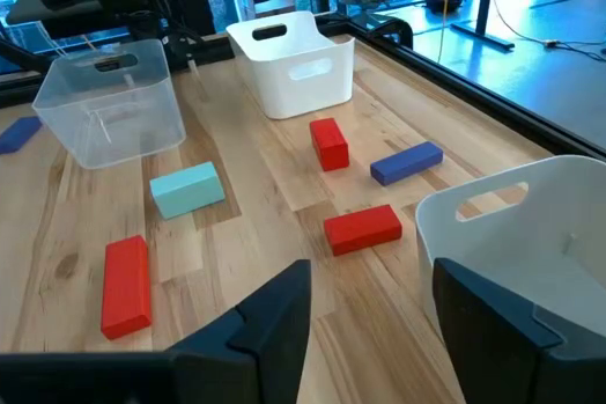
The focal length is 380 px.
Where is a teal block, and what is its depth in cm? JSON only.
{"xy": [186, 190], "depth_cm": 35.0}
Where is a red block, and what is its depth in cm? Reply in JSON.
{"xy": [369, 227], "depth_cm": 31.0}
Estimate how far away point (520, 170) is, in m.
0.24
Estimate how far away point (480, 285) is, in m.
0.09
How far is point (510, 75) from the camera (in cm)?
269.2
